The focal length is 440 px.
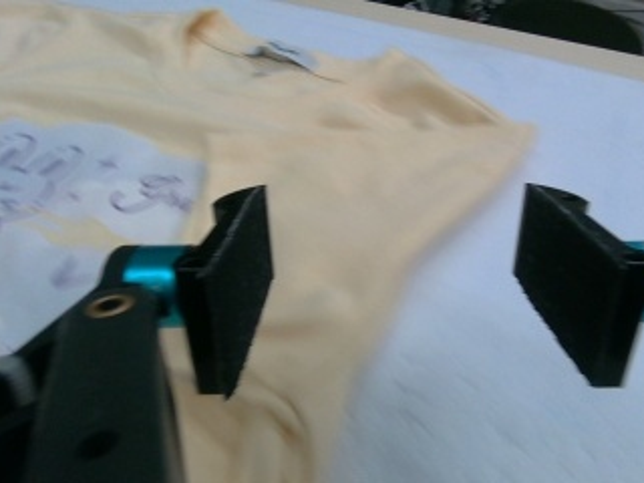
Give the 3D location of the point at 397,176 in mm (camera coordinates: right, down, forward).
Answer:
(36, -31, 203)

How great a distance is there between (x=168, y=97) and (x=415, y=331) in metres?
0.203

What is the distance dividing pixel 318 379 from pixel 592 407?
0.097m

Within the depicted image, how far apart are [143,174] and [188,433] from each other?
138 millimetres

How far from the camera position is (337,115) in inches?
9.75

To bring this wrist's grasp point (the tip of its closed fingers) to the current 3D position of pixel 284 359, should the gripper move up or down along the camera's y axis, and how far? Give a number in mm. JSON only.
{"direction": "down", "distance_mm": 36}

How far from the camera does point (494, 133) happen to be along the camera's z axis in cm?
21.3

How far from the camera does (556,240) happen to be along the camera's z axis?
9.2 centimetres

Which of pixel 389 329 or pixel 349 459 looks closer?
pixel 349 459

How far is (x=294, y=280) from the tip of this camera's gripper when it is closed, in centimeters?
6.5

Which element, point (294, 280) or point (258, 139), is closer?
point (294, 280)

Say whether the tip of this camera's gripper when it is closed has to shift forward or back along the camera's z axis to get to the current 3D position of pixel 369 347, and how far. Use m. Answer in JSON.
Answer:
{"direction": "forward", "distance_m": 0.050}

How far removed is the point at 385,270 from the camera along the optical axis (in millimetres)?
163

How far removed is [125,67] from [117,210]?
139 mm

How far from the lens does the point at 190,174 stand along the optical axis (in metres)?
0.230

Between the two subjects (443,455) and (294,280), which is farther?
(294,280)

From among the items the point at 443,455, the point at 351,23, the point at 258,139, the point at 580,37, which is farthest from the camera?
the point at 580,37

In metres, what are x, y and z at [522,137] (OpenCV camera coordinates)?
(0.100, -0.052, 0.210)

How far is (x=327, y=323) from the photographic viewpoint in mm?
157

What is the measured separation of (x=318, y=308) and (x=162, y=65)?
0.225 m

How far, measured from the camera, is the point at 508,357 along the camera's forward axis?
15.9cm

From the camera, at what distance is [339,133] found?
22.2 cm

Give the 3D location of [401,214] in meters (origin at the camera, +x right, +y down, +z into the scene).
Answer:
(0.034, -0.011, 0.182)

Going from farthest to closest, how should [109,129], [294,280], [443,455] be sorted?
[109,129] > [294,280] > [443,455]

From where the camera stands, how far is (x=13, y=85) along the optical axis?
0.291 metres

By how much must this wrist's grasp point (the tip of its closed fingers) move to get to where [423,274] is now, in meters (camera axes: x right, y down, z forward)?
(0.025, 0.008, 0.074)

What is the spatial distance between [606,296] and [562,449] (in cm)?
9.0
